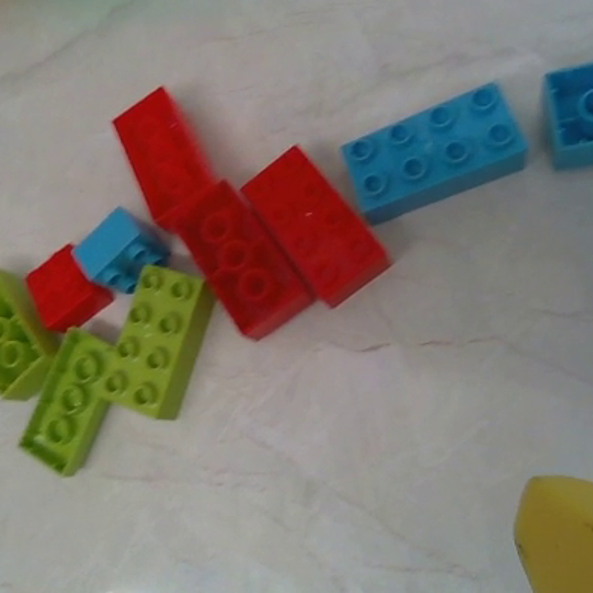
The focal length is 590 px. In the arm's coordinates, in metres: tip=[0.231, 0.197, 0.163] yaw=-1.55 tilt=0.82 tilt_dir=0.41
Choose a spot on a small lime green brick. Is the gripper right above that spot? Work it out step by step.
Small lime green brick: at (68, 417)
Spot straight below the gripper: (370, 481)
Gap right in the image ≈ -0.138 m
Gap up in the image ≈ 0.030 m
Image right, in the arm's axes = (cos(yaw), sin(yaw)) = (cos(-1.55), sin(-1.55)) = (0.021, -1.000)
Image up, in the arm's axes = (-sin(yaw), cos(yaw)) = (1.000, 0.021)
Move = gap right × image right + gap up × image up = -0.138 × (0.021, -1.000) + 0.030 × (1.000, 0.021) = (0.027, 0.139) m
New position = tip + move = (0.231, 0.197) + (0.027, 0.139) = (0.258, 0.336) m
Length of the move = √(0.027² + 0.139²) = 0.142 m
Lined up (within 0.02 m)? 0.142 ≥ 0.02, so no
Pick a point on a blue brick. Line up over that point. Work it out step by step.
Blue brick: at (463, 142)
Spot straight below the gripper: (370, 481)
Gap right in the image ≈ 0.050 m
Gap up in the image ≈ 0.122 m
Image right, in the arm's axes = (cos(yaw), sin(yaw)) = (cos(-1.55), sin(-1.55)) = (0.021, -1.000)
Image up, in the arm's axes = (-sin(yaw), cos(yaw)) = (1.000, 0.021)
Move = gap right × image right + gap up × image up = 0.050 × (0.021, -1.000) + 0.122 × (1.000, 0.021) = (0.123, -0.047) m
New position = tip + move = (0.231, 0.197) + (0.123, -0.047) = (0.354, 0.150) m
Length of the move = √(0.123² + (-0.047)²) = 0.132 m
Lined up already (within 0.02 m)? 0.132 ≥ 0.02, so no
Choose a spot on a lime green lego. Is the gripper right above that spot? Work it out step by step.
Lime green lego: at (14, 346)
Spot straight below the gripper: (370, 481)
Gap right in the image ≈ -0.164 m
Gap up in the image ≈ 0.064 m
Image right, in the arm's axes = (cos(yaw), sin(yaw)) = (cos(-1.55), sin(-1.55)) = (0.021, -1.000)
Image up, in the arm's axes = (-sin(yaw), cos(yaw)) = (1.000, 0.021)
Move = gap right × image right + gap up × image up = -0.164 × (0.021, -1.000) + 0.064 × (1.000, 0.021) = (0.061, 0.165) m
New position = tip + move = (0.231, 0.197) + (0.061, 0.165) = (0.292, 0.362) m
Length of the move = √(0.061² + 0.165²) = 0.176 m
Lined up (within 0.02 m)? 0.176 ≥ 0.02, so no
